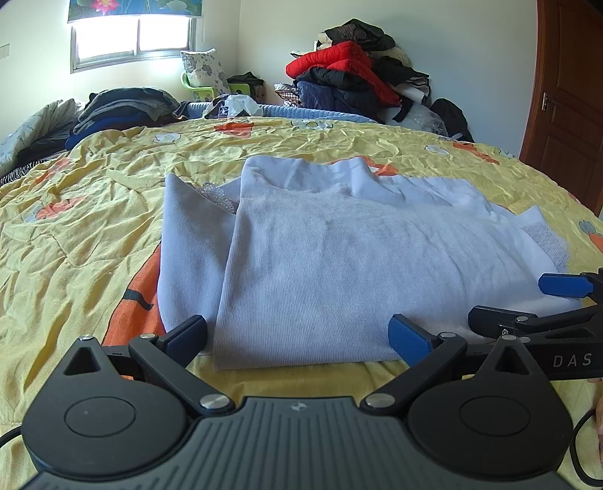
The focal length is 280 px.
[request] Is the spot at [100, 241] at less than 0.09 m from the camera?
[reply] No
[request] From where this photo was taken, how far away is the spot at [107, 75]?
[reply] 140.6 cm
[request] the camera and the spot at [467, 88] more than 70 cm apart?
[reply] Yes
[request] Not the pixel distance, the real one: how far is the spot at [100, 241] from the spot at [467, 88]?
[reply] 223.4 cm
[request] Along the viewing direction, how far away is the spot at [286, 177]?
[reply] 30.6 cm
